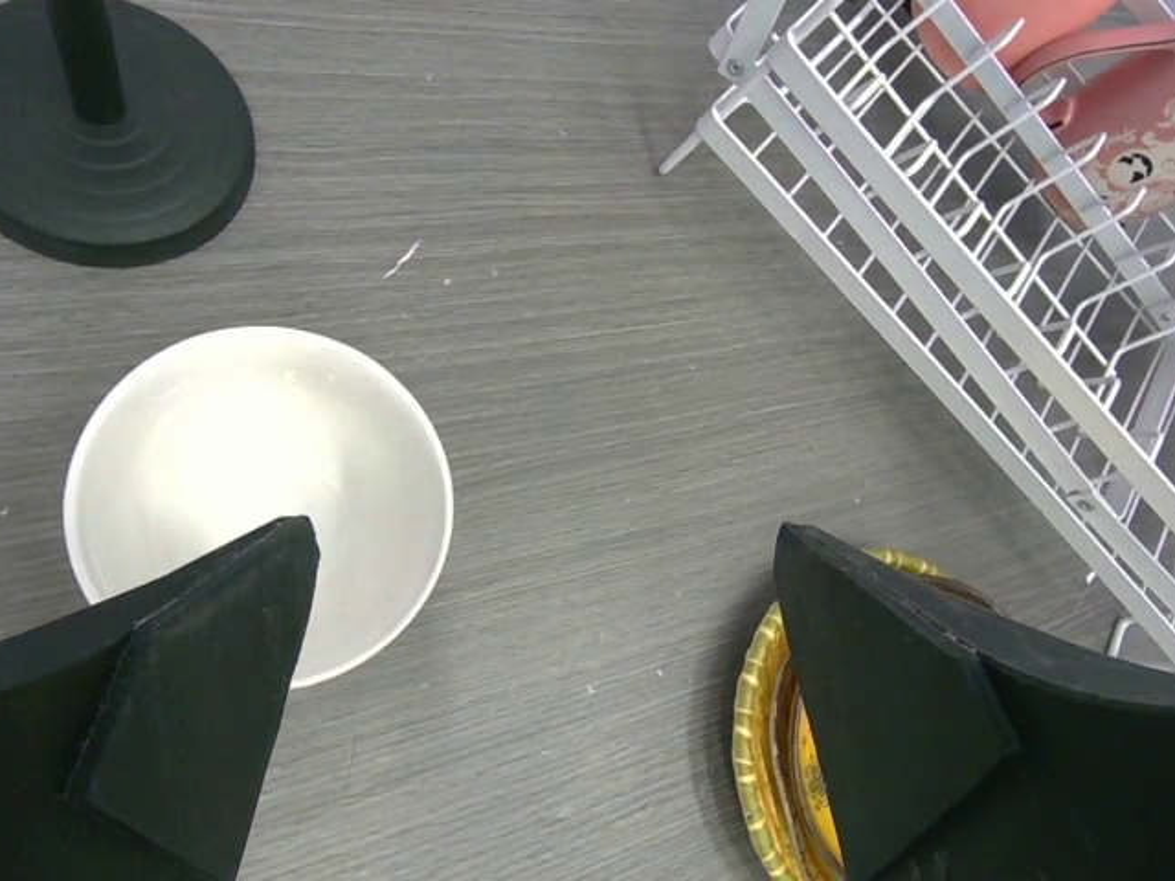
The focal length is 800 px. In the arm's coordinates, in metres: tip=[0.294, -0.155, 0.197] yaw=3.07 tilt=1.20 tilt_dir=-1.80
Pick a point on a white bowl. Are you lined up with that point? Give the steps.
White bowl: at (261, 426)
Going straight down, the gripper lands at: (399, 600)
Offset right in the image ≈ -0.048 m
Offset up in the image ≈ 0.064 m
Image right, in the arm's axes = (cos(yaw), sin(yaw)) = (cos(3.07), sin(3.07)) = (-0.997, 0.072)
Image up, in the arm's axes = (-sin(yaw), cos(yaw)) = (-0.072, -0.997)
Move = offset right × image right + offset up × image up = -0.048 × (-0.997, 0.072) + 0.064 × (-0.072, -0.997) = (0.043, -0.067) m
Target = tip + move = (0.294, -0.155) + (0.043, -0.067) = (0.337, -0.222) m
Distance to move = √(0.043² + (-0.067)²) = 0.080 m
Lined up (within 0.02 m)? 0.080 ≥ 0.02, so no
